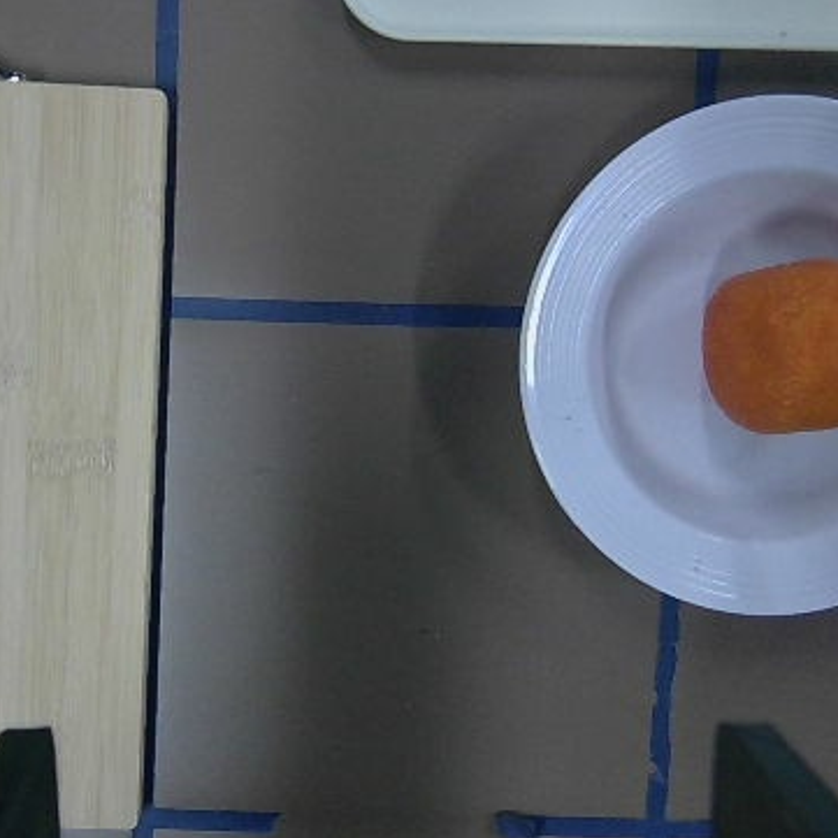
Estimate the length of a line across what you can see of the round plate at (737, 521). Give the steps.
True size ≈ 22.3 cm
Opposite edges: (774, 96), (774, 613)
Apparent size = 613 - 96 = 517 px
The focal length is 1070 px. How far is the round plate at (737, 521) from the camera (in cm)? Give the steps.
Distance from the camera = focal length × true size / apparent size = 1070 × 22.3 / 517 = 46.2 cm
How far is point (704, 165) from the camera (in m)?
0.455
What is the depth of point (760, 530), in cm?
47.6
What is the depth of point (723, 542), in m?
0.472
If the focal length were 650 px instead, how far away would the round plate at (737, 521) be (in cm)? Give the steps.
Distance from the camera = focal length × true size / apparent size = 650 × 22.3 / 517 = 28.0 cm
